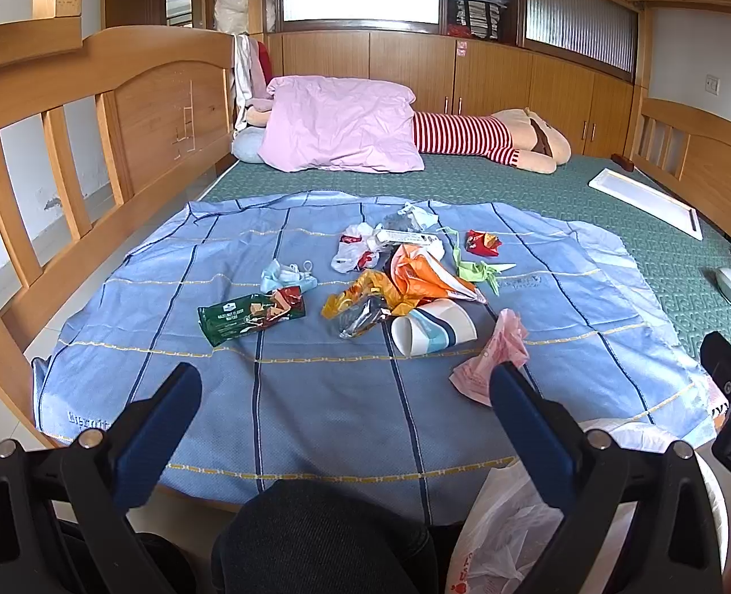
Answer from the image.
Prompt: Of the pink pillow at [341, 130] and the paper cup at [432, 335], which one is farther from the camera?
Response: The pink pillow.

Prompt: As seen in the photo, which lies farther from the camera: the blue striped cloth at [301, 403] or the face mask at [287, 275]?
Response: The face mask.

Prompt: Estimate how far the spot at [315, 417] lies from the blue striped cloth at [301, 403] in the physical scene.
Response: 1.0 inches.

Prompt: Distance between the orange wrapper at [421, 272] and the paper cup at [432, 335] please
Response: 3.4 inches.

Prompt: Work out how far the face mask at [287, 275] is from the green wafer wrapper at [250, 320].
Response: 4.0 inches.

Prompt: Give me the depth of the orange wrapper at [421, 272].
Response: 17.4 inches.

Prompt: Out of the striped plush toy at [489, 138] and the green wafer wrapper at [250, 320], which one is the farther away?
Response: The striped plush toy.

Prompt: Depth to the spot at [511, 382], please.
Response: 3.9 inches.

